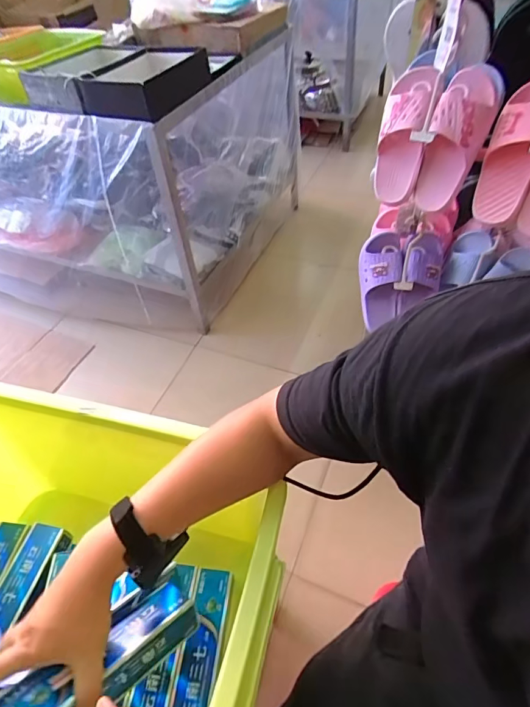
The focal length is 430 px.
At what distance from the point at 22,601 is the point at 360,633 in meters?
0.44

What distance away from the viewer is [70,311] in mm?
1750

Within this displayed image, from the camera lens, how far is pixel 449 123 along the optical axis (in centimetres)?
70.7

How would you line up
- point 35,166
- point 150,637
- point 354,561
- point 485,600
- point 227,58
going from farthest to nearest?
point 35,166 → point 227,58 → point 354,561 → point 150,637 → point 485,600

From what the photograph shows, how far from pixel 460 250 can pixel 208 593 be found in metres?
0.86

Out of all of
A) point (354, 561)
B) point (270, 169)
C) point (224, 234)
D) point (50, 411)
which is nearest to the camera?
point (50, 411)

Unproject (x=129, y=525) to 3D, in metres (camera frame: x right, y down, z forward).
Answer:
(-0.128, 0.162, 0.409)

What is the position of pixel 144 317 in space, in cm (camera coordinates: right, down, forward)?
(-46.2, -13.8, 165.8)

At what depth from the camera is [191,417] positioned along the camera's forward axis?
1472 mm

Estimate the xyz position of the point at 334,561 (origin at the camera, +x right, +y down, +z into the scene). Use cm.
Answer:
(17.0, 51.1, 106.6)

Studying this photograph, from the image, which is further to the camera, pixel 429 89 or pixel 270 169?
pixel 270 169

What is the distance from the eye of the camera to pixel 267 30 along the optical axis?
146.6 centimetres

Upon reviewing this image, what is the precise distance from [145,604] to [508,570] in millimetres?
392

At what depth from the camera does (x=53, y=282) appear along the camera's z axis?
5.659ft

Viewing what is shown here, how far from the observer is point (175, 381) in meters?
1.49

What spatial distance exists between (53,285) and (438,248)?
144.5 centimetres

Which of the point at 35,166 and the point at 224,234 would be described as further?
the point at 35,166

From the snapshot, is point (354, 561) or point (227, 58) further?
point (227, 58)

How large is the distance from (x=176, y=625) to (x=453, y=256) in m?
0.89

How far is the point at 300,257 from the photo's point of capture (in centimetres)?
194.1

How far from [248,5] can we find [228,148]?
0.54 m

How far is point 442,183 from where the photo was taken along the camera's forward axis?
0.76m

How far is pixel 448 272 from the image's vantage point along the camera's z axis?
0.97 meters
